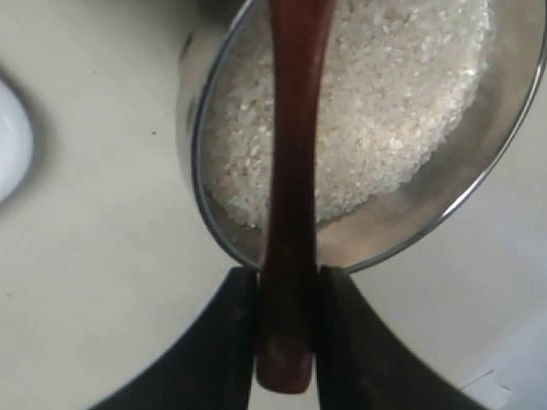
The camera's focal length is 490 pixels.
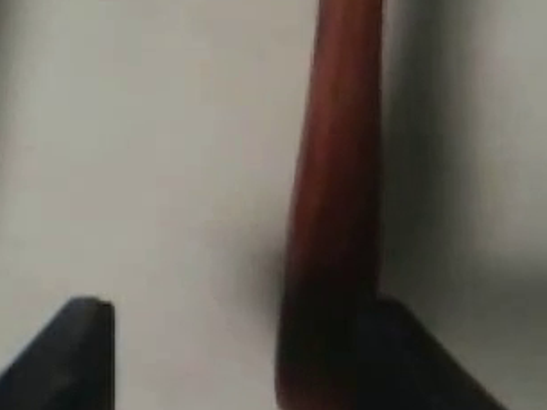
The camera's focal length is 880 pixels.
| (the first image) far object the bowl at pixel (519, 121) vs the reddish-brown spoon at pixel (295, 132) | the bowl |
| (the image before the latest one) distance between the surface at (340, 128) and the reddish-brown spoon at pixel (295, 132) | 0.10 m |
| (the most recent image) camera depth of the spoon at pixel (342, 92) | 0.11 m |
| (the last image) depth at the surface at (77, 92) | 0.13 m |
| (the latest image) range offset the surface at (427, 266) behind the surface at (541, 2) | 0.03 m |
